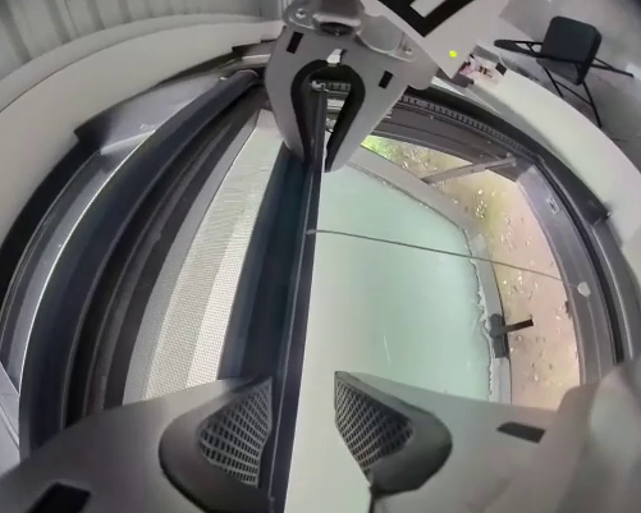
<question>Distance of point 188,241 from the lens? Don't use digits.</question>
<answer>two hundred twenty-two millimetres</answer>
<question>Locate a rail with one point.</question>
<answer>296,289</answer>
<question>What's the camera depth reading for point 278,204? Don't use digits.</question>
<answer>one hundred fifty millimetres</answer>
